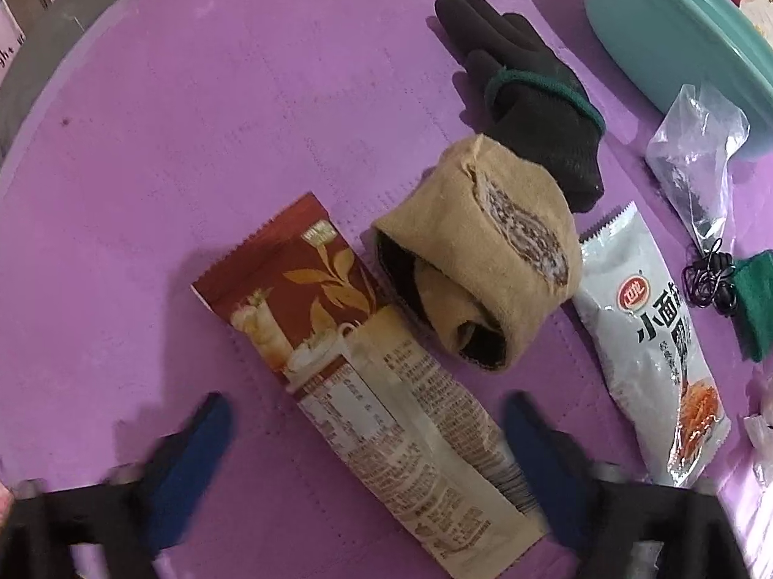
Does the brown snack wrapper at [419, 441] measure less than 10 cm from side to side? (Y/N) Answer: Y
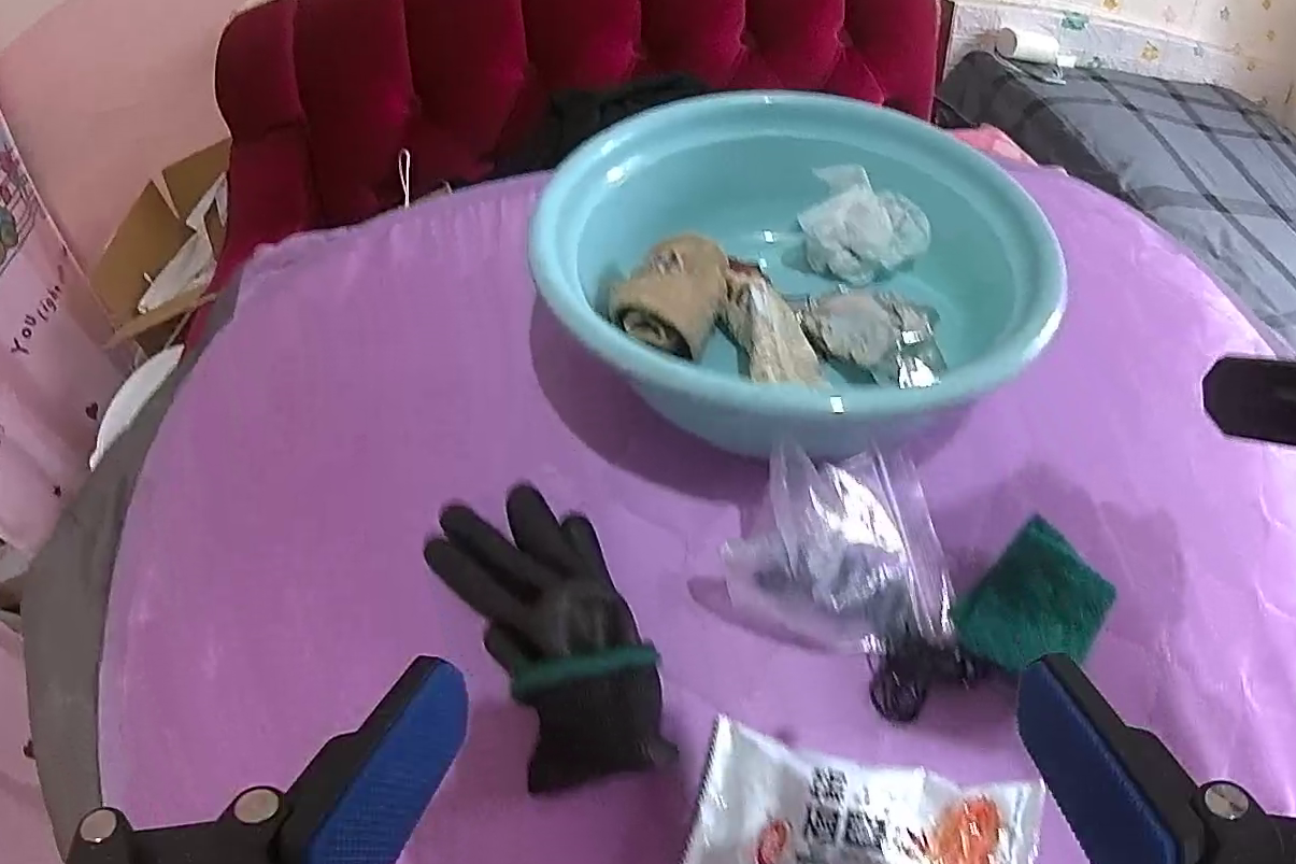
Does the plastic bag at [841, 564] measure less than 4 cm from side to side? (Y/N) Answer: N
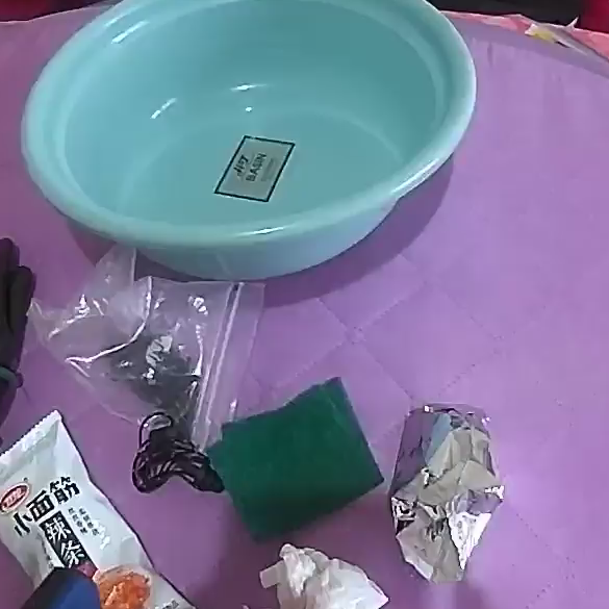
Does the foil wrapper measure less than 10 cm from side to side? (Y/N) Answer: Y
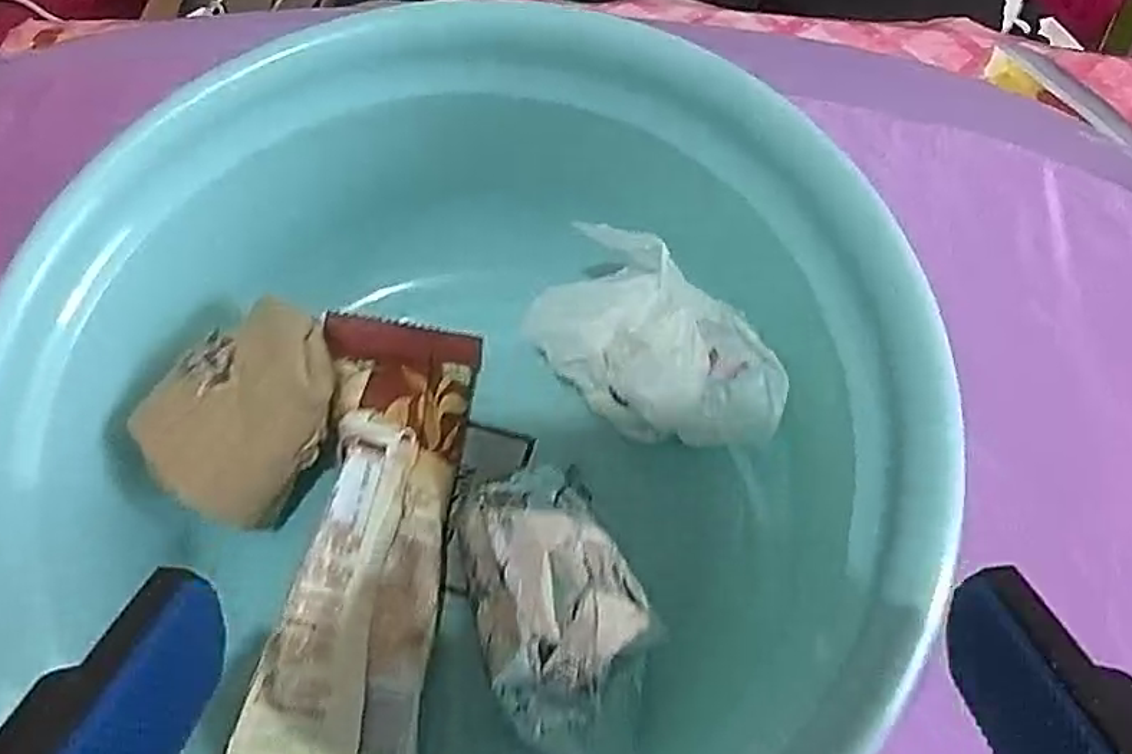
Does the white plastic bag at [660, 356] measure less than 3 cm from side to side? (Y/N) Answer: N
